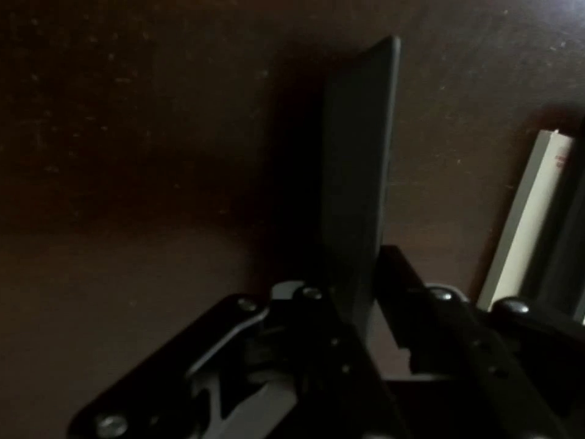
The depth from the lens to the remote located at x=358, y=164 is 5.9 inches.
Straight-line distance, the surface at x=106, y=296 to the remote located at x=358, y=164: 4.2 inches.
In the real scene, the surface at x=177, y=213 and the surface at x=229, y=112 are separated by 1.7 inches, point to point.
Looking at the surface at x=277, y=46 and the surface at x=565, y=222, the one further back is the surface at x=565, y=222.
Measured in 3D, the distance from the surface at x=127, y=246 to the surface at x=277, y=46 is 3.7 inches.
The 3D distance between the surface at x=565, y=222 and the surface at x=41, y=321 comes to 10.7 inches.
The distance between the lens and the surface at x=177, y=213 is 6.7 inches.
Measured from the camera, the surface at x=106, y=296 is 6.5 inches away.
